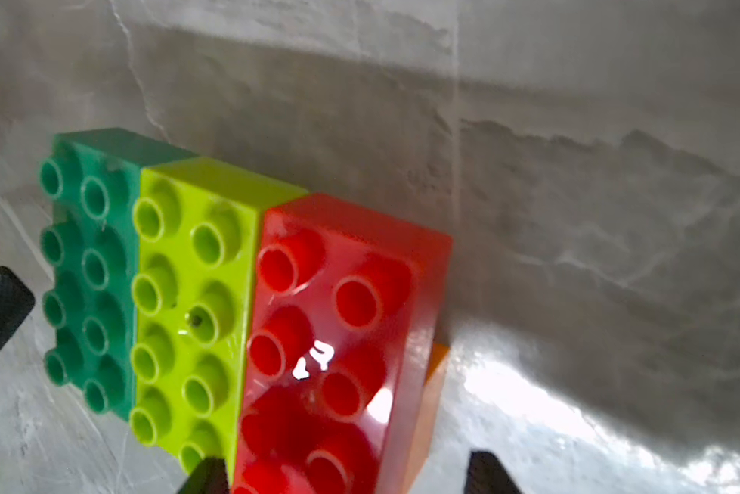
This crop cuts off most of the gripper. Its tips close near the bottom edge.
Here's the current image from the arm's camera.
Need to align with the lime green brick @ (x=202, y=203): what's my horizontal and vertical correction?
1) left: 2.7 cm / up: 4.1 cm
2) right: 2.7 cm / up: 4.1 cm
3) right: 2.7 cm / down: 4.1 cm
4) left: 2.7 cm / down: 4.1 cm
1)
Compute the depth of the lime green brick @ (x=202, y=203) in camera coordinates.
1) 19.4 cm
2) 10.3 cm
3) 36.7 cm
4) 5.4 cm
2)
